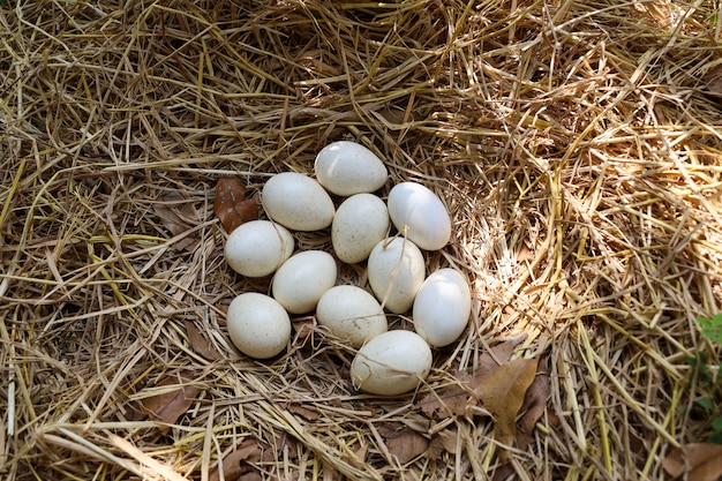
(1) Could you tell me whether the white egg at pixel (391, 363) would fit into a gap 3 centimetres wide? (yes/no)
Solution: No.
(2) What's the 3D distance the white egg at pixel (391, 363) to the dried leaf at pixel (506, 396) in centimetres? Roughly is fine.
Solution: Approximately 9 centimetres.
(3) What's the distance to the white egg at pixel (391, 363) from the camera position in centimetres? Roughly is fine.
Solution: Approximately 68 centimetres.
(4) What's the camera's distance to the dried leaf at pixel (506, 396) in centimetres? Roughly is fine.
Solution: Approximately 65 centimetres.
